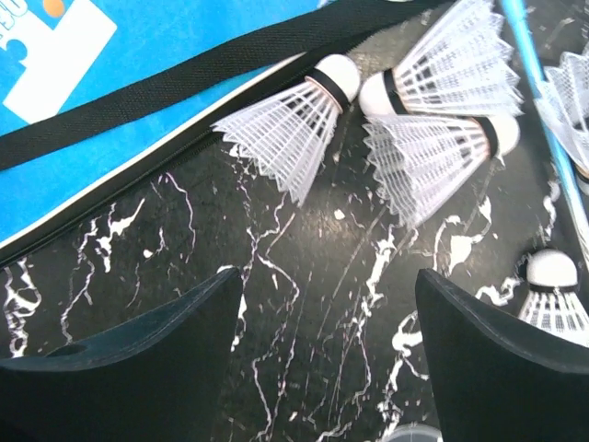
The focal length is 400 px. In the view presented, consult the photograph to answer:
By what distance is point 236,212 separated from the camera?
0.867 ft

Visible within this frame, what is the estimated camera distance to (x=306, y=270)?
0.27 m

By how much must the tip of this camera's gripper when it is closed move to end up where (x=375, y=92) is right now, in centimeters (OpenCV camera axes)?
(3.0, -8.8, 5.6)

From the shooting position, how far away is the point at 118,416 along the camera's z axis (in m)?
0.07

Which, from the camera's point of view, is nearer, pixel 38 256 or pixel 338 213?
pixel 338 213

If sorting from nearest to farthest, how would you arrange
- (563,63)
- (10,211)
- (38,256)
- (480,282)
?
(563,63)
(480,282)
(10,211)
(38,256)

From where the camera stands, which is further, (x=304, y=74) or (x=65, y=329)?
(x=65, y=329)

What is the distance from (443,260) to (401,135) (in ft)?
0.32

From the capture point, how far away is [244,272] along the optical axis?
276 mm

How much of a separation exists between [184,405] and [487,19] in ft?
0.61

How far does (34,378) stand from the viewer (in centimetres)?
4.9

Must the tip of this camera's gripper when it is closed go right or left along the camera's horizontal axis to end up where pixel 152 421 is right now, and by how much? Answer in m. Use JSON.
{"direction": "left", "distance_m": 0.040}

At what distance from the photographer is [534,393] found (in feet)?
0.19

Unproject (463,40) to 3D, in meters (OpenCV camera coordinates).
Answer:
(0.076, -0.082, 0.172)

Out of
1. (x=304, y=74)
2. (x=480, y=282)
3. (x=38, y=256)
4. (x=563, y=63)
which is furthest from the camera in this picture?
(x=38, y=256)

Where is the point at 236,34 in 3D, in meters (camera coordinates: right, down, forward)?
(-0.031, -0.101, 0.219)

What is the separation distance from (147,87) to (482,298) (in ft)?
0.81

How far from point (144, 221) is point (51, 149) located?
0.226 feet

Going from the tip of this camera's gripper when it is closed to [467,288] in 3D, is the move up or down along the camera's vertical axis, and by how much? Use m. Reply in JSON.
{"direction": "down", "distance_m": 0.023}

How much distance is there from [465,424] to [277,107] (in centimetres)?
16.4

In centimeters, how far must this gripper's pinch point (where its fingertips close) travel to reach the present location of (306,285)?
12.5

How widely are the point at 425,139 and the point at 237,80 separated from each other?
0.11m

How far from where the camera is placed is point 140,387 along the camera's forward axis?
0.244 feet

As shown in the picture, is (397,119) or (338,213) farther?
(338,213)

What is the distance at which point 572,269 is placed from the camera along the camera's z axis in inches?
8.49

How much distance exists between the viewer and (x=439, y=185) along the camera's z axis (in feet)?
0.64

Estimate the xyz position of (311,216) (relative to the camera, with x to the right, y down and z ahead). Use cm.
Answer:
(1.2, -0.3, 25.6)
